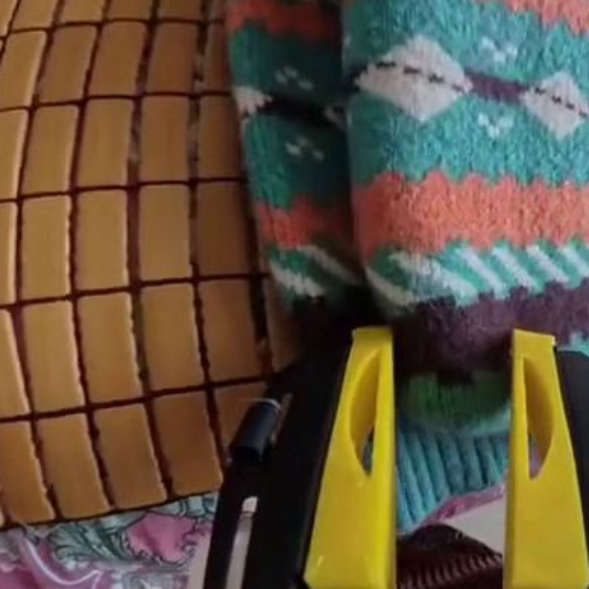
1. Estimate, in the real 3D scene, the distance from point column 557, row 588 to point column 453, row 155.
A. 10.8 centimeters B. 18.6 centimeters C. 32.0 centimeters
A
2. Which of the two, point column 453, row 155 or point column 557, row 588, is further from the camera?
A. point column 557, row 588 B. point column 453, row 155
B
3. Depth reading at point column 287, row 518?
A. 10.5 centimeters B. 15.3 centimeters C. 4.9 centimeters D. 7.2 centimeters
D
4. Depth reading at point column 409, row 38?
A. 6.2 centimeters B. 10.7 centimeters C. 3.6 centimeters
B
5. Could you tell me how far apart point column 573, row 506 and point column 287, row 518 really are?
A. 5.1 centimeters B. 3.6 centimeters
A
